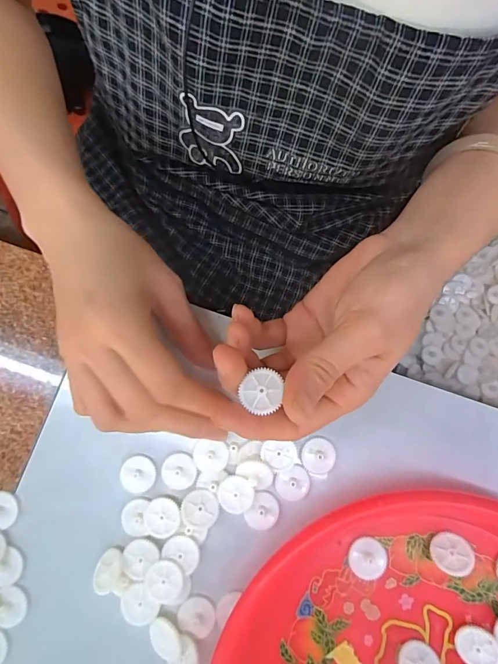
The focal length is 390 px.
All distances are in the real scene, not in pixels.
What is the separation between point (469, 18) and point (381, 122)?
0.054 meters

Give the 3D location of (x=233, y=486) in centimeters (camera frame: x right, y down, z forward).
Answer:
(-0.9, 9.1, 23.0)

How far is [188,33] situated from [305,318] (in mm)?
158

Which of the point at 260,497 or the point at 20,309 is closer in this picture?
the point at 260,497

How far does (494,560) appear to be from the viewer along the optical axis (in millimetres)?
227

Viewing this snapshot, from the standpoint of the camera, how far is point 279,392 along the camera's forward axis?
182mm

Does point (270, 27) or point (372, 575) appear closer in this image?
point (270, 27)

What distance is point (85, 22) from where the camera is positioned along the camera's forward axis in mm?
222

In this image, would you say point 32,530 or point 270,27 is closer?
point 270,27

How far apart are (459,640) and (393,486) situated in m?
0.085

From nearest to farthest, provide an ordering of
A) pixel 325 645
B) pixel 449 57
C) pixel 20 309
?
pixel 449 57
pixel 325 645
pixel 20 309

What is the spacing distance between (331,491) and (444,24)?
0.241 meters

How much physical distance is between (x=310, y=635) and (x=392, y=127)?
0.286 meters

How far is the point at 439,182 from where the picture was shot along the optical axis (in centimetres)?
23.5

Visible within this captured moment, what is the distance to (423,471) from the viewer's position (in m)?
0.235

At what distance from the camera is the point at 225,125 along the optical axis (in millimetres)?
233

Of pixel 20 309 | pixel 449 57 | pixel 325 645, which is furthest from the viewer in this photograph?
pixel 20 309

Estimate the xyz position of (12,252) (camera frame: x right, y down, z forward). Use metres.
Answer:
(-0.162, -0.054, 0.267)

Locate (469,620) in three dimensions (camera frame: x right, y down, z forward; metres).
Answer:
(0.124, 0.162, 0.220)

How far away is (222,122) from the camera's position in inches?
9.10

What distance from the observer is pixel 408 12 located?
169mm

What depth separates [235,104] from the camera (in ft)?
0.729
